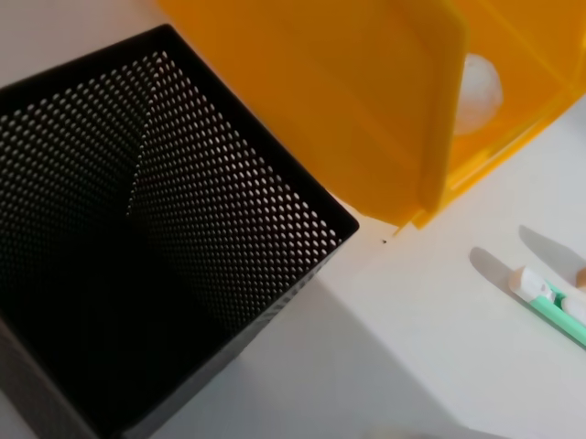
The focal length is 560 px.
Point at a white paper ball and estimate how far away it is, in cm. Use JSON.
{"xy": [481, 89], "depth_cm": 27.9}
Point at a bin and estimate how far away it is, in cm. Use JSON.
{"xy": [163, 226], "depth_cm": 20.4}
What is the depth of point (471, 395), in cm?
24.6
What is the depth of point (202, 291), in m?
0.212
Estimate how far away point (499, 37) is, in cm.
30.0
